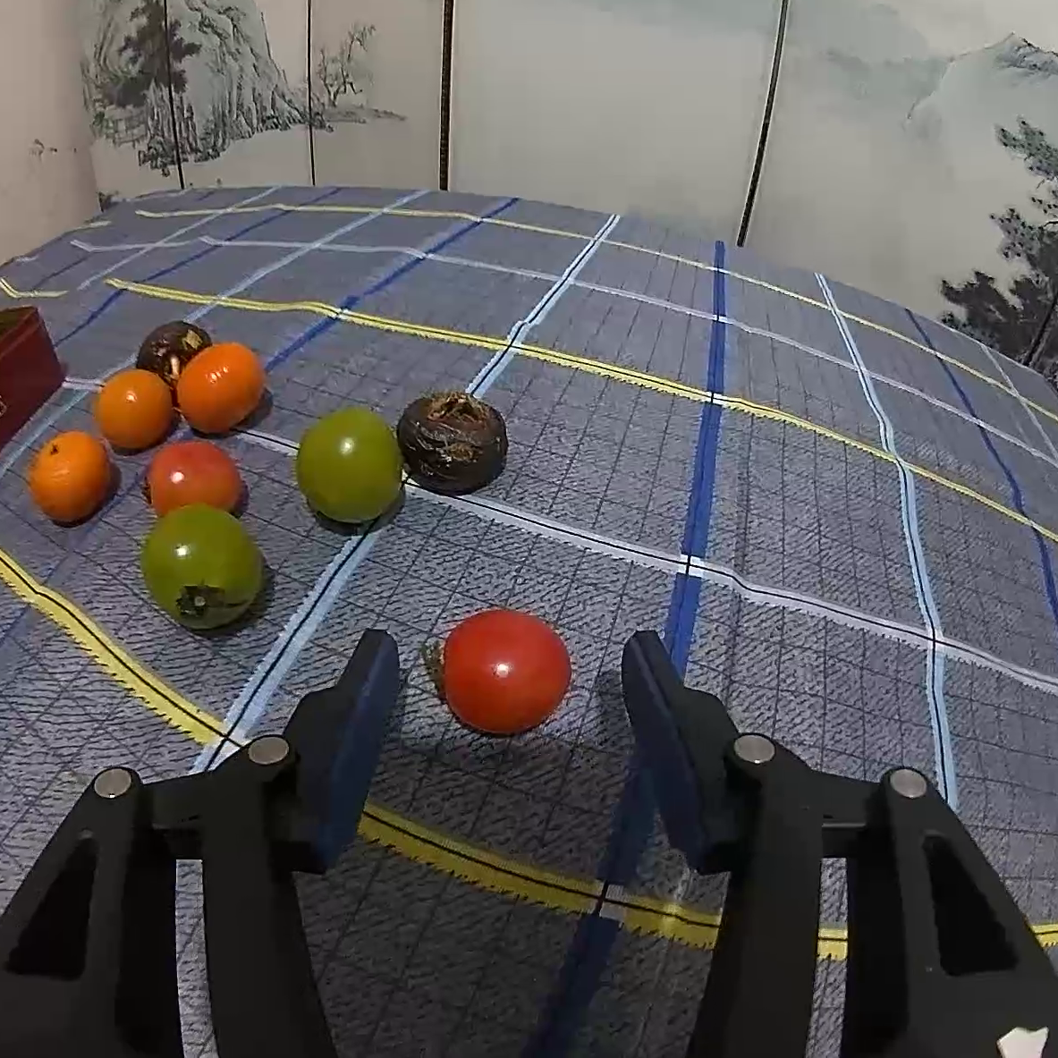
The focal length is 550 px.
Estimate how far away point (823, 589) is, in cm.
17.2
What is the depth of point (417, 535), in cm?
18.1
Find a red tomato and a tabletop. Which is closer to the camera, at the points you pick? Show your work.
Red tomato: at (506, 670), depth ≈ 11.9 cm
Tabletop: at (782, 478), depth ≈ 21.5 cm
Compare the depths: 11.9 < 21.5
Answer: red tomato
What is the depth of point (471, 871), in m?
0.107
